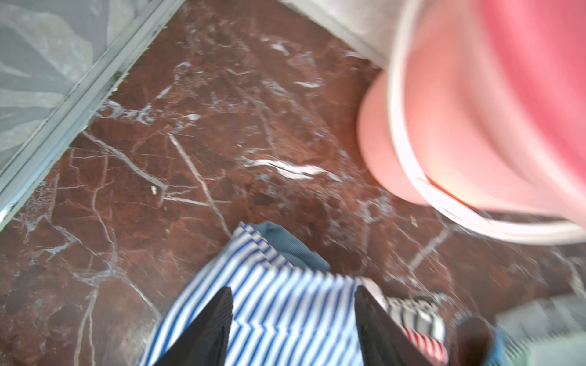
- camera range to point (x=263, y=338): 16 cm
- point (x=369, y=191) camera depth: 27 cm
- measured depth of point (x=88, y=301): 21 cm
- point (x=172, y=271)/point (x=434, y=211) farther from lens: point (x=434, y=211)
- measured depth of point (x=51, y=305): 21 cm
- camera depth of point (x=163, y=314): 22 cm
